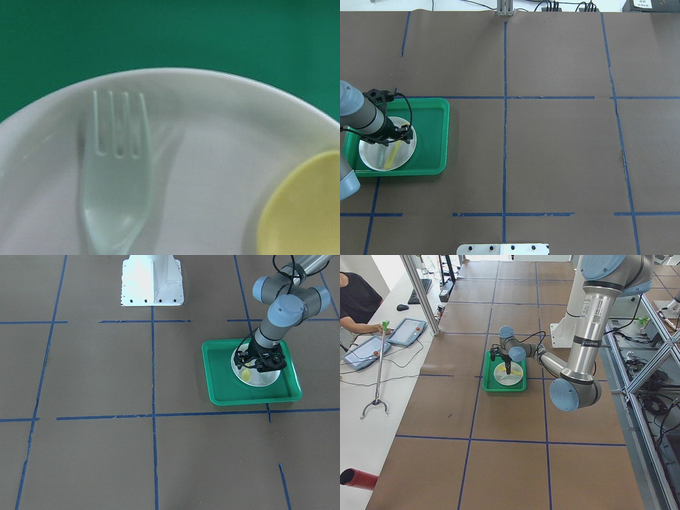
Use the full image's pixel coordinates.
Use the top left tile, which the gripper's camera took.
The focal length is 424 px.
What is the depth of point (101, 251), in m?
0.15
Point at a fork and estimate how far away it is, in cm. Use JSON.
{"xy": [115, 194], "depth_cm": 15.3}
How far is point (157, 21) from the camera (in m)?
0.16
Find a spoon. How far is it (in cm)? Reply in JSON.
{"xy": [310, 227], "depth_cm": 14.8}
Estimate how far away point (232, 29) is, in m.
0.16
